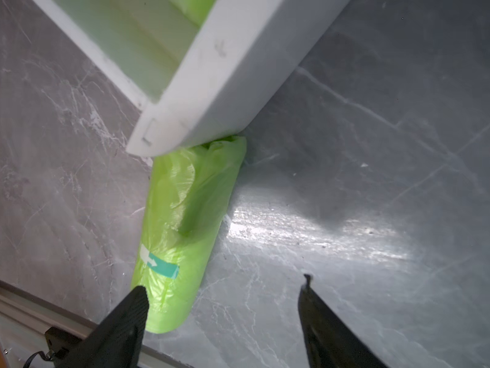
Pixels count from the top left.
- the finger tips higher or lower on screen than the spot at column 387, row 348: higher
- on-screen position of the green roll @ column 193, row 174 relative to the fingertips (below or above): above
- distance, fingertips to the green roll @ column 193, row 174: 2 in
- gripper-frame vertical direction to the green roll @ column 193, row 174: up
